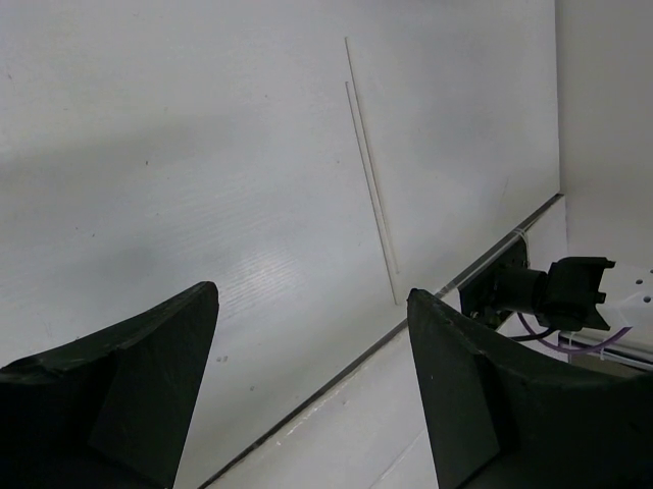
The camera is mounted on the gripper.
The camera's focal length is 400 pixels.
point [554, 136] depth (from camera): 69.8 cm
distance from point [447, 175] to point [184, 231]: 32.8 cm
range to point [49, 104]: 21.2 cm
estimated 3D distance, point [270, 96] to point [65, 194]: 15.7 cm
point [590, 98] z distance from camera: 66.3 cm
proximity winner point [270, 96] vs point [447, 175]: point [270, 96]
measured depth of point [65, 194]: 22.1 cm
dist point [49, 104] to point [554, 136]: 74.3 cm
